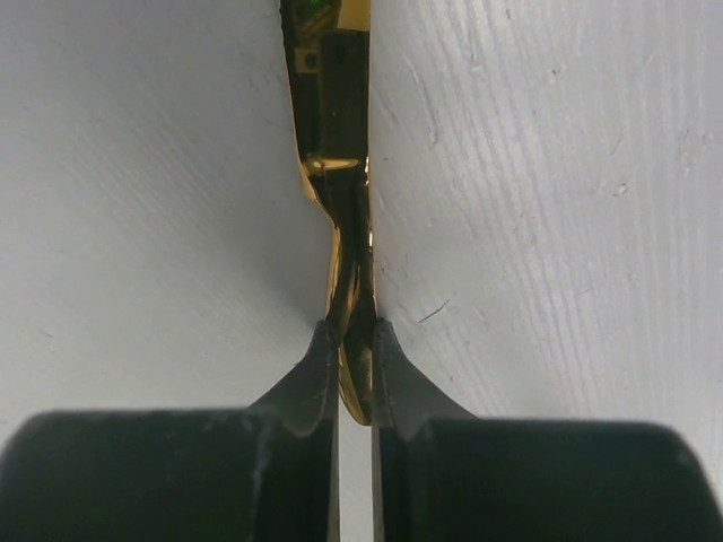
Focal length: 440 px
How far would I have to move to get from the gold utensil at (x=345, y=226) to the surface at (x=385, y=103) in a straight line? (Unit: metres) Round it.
0.03 metres
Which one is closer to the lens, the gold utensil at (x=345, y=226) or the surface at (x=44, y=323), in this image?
the gold utensil at (x=345, y=226)
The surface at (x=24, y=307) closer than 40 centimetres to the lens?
yes
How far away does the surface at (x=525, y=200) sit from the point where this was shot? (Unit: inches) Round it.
5 inches
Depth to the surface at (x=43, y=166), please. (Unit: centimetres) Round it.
11 centimetres
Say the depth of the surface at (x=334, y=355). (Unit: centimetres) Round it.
11 centimetres
